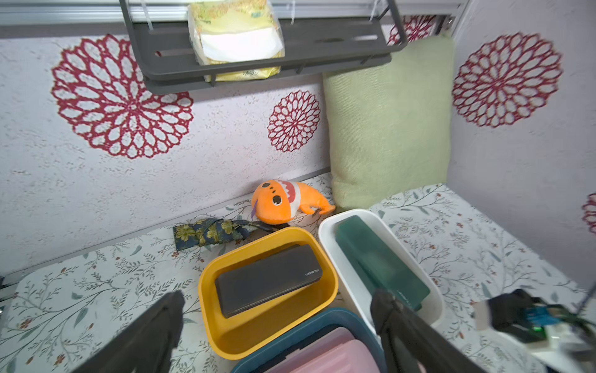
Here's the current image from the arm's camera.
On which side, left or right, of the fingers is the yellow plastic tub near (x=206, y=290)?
left
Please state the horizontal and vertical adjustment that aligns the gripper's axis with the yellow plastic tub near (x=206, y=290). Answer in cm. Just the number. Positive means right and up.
-14.0, -24.6
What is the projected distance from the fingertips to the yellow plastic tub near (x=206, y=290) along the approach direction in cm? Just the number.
19.6
